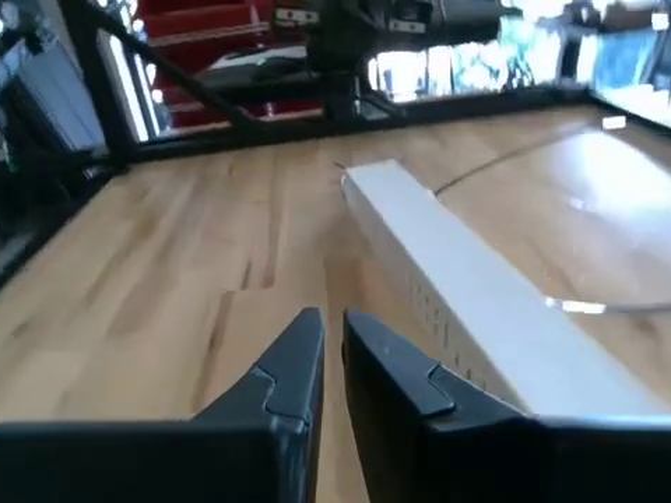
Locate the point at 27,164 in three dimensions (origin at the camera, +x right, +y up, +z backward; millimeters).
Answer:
(-522, 148, -720)

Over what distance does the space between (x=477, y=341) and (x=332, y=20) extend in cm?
39.0

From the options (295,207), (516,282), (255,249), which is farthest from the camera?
(295,207)

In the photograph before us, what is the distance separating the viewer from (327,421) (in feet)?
0.841

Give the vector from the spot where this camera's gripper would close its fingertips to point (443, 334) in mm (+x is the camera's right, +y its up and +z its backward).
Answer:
(60, -28, -153)

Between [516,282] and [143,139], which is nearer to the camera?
[516,282]

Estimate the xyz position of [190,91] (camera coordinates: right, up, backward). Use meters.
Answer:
(-0.214, 0.237, -0.654)

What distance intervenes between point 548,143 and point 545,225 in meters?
0.206

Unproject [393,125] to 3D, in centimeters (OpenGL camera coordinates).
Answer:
(8.6, 19.1, -69.8)

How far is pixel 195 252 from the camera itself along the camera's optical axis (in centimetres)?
43.4

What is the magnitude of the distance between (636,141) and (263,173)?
0.437 metres

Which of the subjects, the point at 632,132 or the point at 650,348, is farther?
the point at 632,132

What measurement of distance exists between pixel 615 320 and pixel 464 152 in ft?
1.025

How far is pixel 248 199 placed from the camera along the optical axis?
1.730ft

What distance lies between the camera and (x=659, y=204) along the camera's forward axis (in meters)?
0.423

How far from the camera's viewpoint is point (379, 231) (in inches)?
14.41

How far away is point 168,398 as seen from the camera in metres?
0.279

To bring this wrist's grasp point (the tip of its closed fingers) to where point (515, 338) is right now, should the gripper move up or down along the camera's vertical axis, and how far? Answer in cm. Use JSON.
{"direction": "down", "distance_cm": 2.3}

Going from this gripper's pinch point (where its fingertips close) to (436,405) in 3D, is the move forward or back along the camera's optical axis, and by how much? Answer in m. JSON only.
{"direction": "back", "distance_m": 0.046}

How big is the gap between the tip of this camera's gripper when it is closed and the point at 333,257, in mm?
290

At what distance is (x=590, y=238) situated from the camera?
0.388m

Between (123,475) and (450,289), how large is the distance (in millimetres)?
246

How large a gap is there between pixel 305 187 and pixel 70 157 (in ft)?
1.455

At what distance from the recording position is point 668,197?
16.96 inches

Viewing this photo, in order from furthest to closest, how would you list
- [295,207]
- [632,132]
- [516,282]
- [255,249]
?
[632,132], [295,207], [255,249], [516,282]

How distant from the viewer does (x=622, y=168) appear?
489 millimetres
